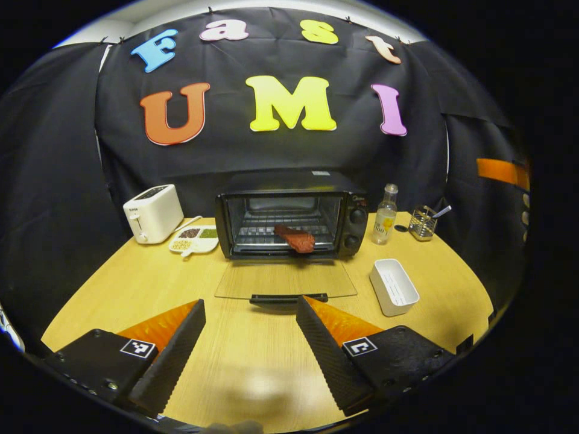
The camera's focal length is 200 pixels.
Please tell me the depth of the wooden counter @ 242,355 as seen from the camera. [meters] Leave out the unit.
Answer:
0.211
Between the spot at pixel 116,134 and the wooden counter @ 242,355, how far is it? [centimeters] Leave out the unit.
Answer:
90.6
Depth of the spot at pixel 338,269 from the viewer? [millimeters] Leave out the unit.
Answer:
419
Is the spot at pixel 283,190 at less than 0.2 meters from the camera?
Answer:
No.
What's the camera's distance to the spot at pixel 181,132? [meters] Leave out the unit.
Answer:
0.559
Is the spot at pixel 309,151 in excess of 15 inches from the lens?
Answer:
Yes.
